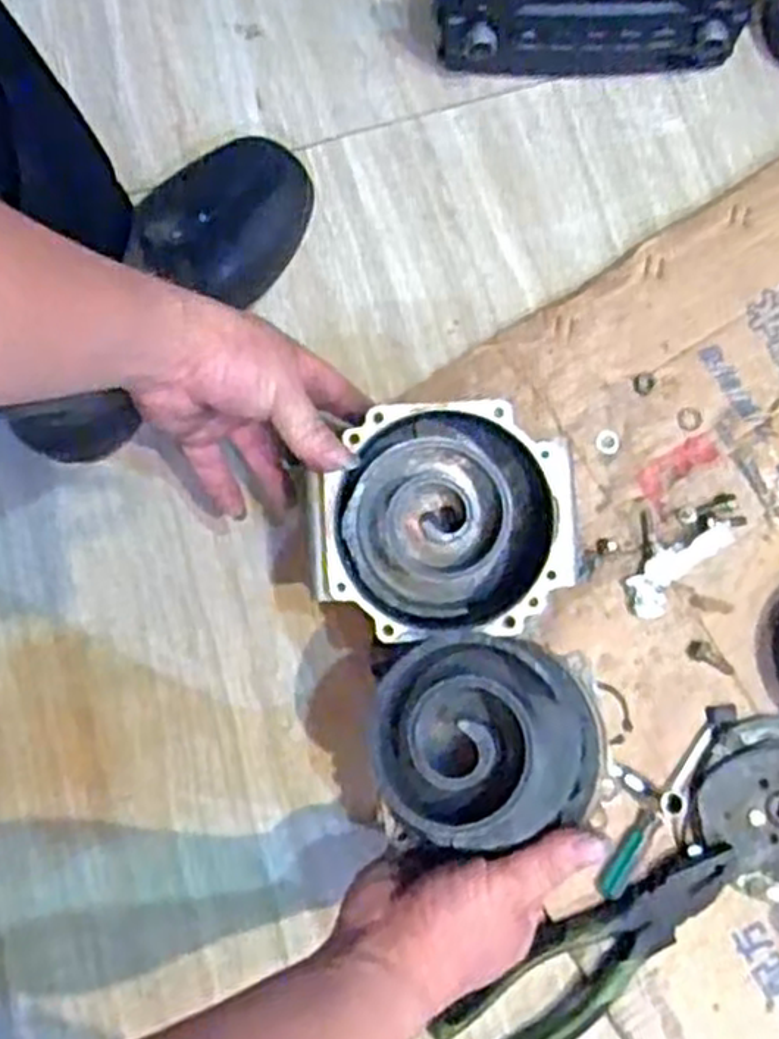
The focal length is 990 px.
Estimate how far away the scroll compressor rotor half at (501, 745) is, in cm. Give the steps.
Opposite edges: (369, 744), (606, 744)
Real size: about 11.8 cm
Size in the image = 606 - 369 = 237 px
Distance from the camera = focal length * real size / size in the image = 990 * 11.8 / 237 = 49.3 cm
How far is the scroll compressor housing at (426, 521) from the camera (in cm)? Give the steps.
Opposite edges: (308, 521), (575, 521)
Real size: about 14.8 cm
Size in the image = 575 - 308 = 267 px
Distance from the camera = focal length * real size / size in the image = 990 * 14.8 / 267 = 54.9 cm
